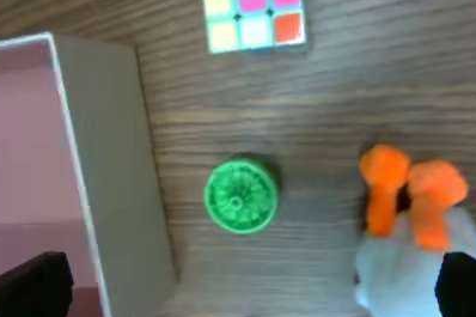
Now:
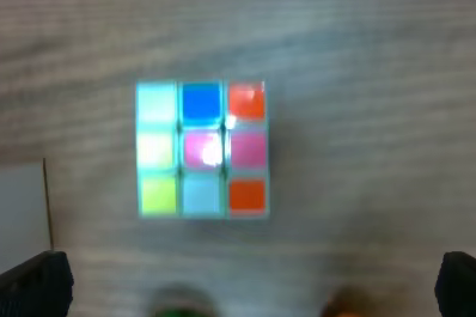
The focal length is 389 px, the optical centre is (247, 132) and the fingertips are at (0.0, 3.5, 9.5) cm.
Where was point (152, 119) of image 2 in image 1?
out of view
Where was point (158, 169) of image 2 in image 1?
[221, 16]
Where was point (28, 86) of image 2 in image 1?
out of view
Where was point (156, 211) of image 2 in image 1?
[222, 47]
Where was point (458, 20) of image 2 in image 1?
out of view
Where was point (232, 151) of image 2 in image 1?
out of view
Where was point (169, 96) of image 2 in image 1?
out of view
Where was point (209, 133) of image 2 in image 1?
out of view
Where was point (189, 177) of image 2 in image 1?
[244, 18]
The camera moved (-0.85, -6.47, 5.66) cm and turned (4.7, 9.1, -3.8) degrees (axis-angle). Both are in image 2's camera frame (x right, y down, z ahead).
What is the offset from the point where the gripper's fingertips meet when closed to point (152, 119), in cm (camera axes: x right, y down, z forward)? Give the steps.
In image 1: out of view, so can't triangulate
Depth ≈ 16.0 cm
Right of the camera = (x − centre x) × depth / focal length = (152 − 247) × 16.0 / 389 = -3.9 cm
Down from the camera = (y − centre y) × depth / focal length = (119 − 132) × 16.0 / 389 = -0.5 cm
Offset = (right, down, depth) − fingertips = (-3.9, -0.5, 16.0) − (0.0, 3.5, 9.5) = (-3.9, -4.0, 6.5) cm
Between the fingers? no
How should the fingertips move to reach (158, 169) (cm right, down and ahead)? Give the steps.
In image 1: (221, 16)
Lens distortion: small
With the camera's turn undone = (221, 16) rotated by (-4.7, -9.1, 3.8) degrees = (166, 44)
Disparity in y = 44 − 169 = -125 px
Pixels from centre = 44 − 132 = -88 px
Depth = (focal length × move down − pixels from centre × move ahead) / disparity = (389 × (-6.47) − (-88) × 5.66) / (-125) = (-2516.83 − (-498.08)) / (-125) = -2018.75 / (-125) = 16.1 cm
Right of the camera = (x − centre x) × depth / focal length = (158 − 247) × 16.1 / 389 = -3.7 cm
Down from the camera = (y − centre y) × depth / focal length = (169 − 132) × 16.1 / 389 = 1.5 cm
Offset = (right, down, depth) − fingertips = (-3.7, 1.5, 16.1) − (0.0, 3.5, 9.5) = (-3.7, -2.0, 6.6) cm
Between the fingers? no
